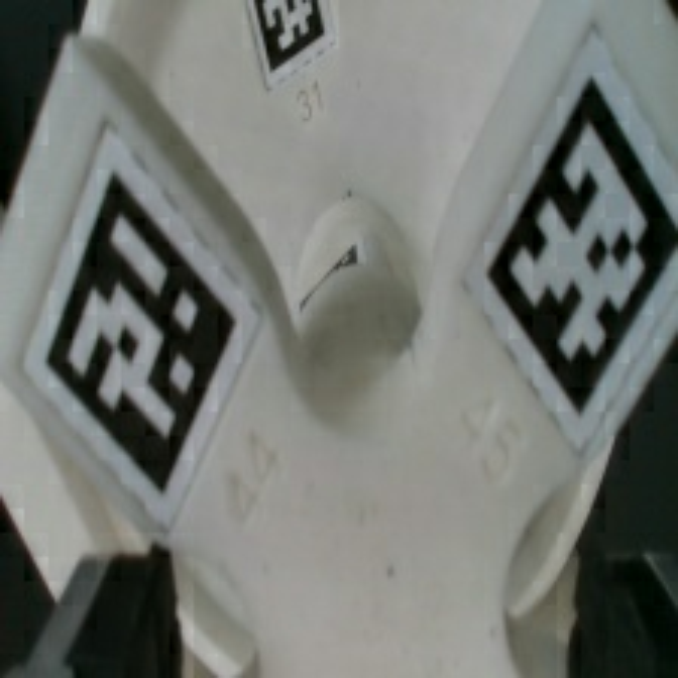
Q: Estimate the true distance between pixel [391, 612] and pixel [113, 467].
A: Straight line: 4.7 centimeters.
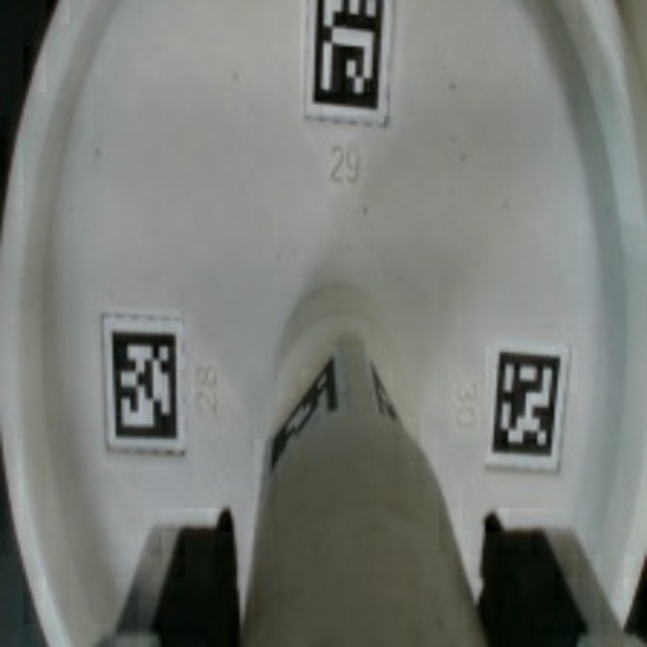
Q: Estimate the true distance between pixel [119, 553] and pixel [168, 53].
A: Straight line: 9.2 centimeters.
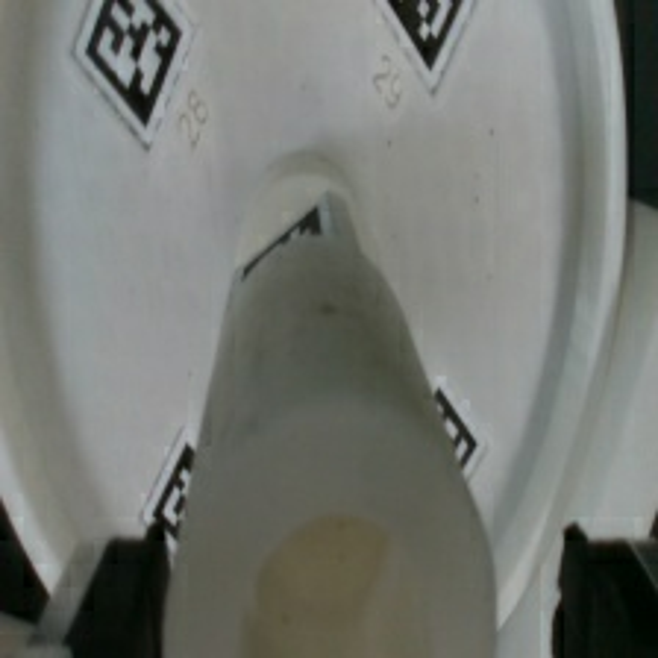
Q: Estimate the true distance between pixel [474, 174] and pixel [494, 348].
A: Straight line: 3.5 centimeters.
